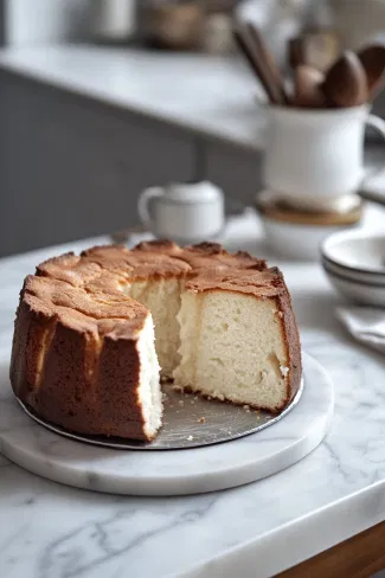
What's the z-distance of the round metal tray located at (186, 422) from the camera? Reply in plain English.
The round metal tray located at (186, 422) has a depth from the camera of 124 centimeters.
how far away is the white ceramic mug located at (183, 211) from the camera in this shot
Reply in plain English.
The picture puts the white ceramic mug located at (183, 211) at a depth of 166 centimeters.
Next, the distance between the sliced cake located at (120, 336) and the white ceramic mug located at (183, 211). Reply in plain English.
Measured point to point, the sliced cake located at (120, 336) and the white ceramic mug located at (183, 211) are 49 centimeters apart.
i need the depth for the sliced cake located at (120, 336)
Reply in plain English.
The camera is separated from the sliced cake located at (120, 336) by 119 centimeters.
